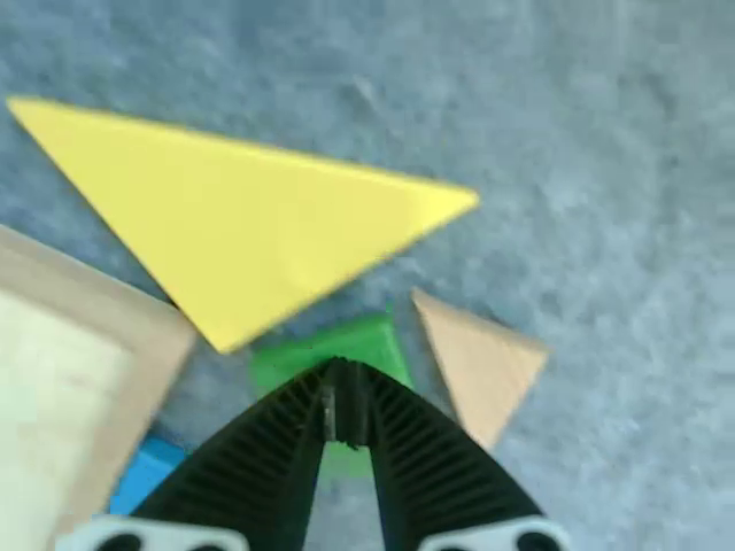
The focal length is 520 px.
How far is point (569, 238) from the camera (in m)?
0.119
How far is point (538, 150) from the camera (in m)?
0.112
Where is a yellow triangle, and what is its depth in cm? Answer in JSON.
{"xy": [248, 230], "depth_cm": 11.0}
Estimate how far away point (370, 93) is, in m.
0.109
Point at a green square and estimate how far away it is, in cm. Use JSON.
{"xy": [365, 339], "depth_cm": 11.9}
